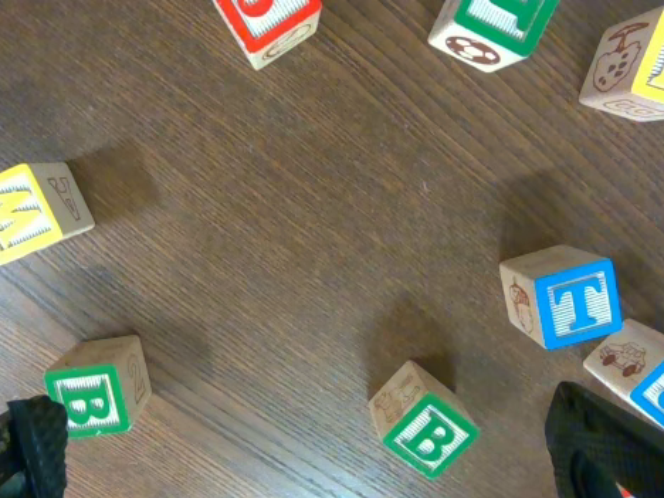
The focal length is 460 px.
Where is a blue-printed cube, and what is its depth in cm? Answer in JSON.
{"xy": [558, 281], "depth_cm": 17.4}
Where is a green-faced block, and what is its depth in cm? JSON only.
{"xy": [426, 427], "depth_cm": 18.7}
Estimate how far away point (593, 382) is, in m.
0.216
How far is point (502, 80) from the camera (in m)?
0.189
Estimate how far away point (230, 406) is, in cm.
21.8
